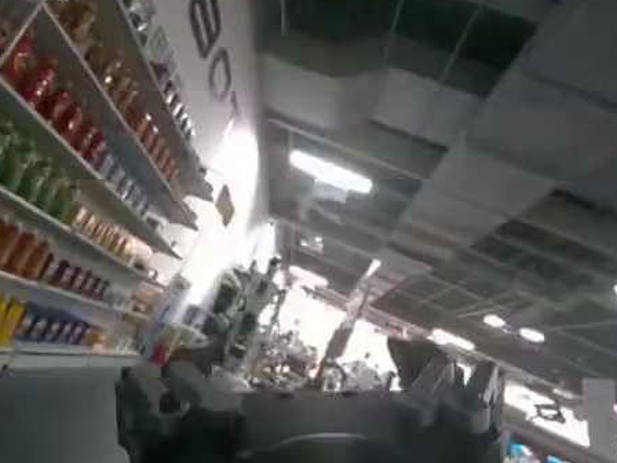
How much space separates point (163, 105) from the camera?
281.1 centimetres

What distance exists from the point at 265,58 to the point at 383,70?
4.942 ft

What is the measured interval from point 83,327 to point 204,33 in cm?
253.7

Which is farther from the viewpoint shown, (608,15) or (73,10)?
(608,15)

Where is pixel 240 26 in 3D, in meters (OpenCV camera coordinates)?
(-0.685, -2.033, 4.550)

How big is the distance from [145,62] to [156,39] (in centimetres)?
74.9

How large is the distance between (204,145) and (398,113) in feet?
7.764

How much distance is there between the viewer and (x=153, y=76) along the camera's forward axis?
2.428m

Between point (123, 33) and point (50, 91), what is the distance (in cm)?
49.1

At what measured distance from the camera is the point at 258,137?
737.7 centimetres

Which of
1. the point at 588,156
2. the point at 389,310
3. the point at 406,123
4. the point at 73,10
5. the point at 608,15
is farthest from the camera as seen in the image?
the point at 389,310

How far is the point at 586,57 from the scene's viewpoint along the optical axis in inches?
123.64

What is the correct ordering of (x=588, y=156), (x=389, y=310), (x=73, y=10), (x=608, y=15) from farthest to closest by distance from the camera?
(x=389, y=310), (x=588, y=156), (x=608, y=15), (x=73, y=10)

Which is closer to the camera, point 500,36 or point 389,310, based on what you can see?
point 500,36

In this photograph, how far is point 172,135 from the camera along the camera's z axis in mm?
3284

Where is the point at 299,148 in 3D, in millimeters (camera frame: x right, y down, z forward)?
(-163, -1393, 7716)

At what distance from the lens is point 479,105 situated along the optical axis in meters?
4.784

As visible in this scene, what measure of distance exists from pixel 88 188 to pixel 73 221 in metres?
0.248

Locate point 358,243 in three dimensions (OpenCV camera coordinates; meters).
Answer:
(1.070, 0.258, 9.949)

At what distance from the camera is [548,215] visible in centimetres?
584.6

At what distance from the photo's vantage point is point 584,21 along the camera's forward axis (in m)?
2.899

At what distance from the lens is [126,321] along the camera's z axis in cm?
417.8
